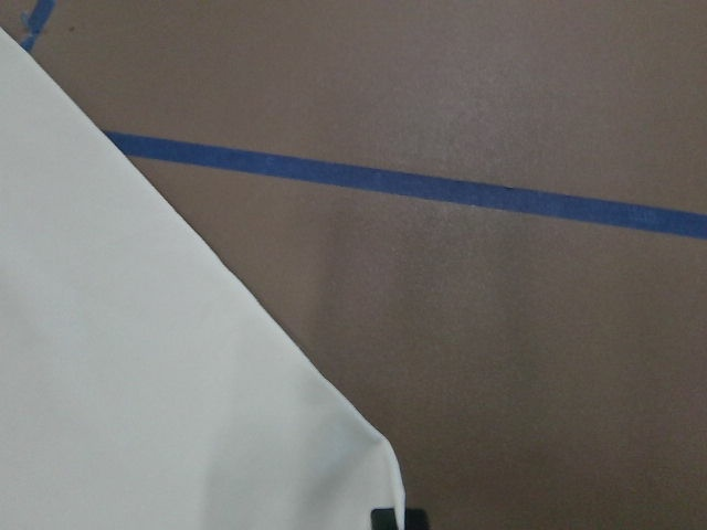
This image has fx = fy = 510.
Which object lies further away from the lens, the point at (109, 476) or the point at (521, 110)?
point at (521, 110)
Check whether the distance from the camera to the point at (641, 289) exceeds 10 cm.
yes
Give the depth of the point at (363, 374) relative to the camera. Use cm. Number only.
17.6
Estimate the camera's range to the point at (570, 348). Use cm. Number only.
17.5
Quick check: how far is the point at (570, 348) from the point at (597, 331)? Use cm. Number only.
1.1
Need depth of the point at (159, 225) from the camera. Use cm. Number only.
20.0
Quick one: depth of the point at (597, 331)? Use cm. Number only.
17.6
